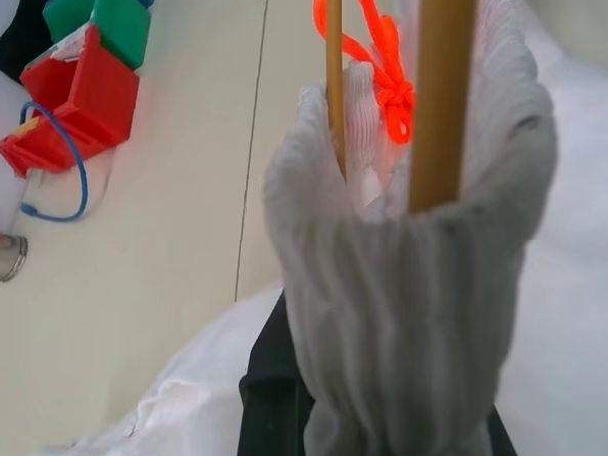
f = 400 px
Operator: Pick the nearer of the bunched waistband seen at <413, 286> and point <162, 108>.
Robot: the bunched waistband seen at <413, 286>
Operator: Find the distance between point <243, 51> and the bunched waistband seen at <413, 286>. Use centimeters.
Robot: 42 cm
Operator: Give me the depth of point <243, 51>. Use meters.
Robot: 0.43 m
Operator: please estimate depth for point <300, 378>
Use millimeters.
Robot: 69 mm
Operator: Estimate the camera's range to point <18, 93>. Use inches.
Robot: 23 in
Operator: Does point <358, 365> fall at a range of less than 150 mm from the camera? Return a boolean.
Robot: true
